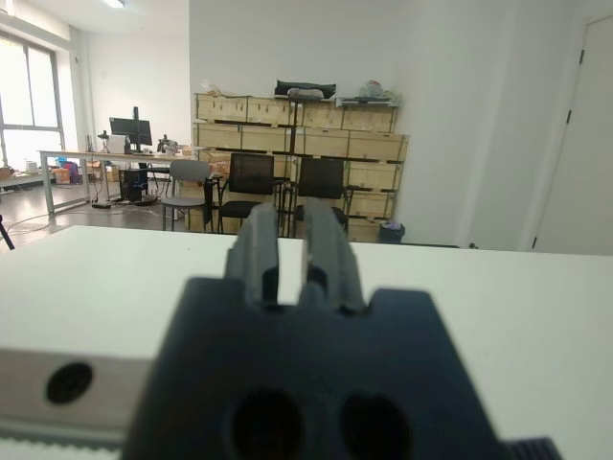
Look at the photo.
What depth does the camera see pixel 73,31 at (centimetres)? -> around 420.7 centimetres
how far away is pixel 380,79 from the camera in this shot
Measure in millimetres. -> around 2728 millimetres
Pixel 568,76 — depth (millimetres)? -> around 1988 millimetres
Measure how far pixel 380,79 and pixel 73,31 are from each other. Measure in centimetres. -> around 471.9 centimetres
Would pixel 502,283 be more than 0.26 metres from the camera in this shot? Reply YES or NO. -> YES
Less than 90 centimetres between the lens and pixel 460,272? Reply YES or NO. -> YES
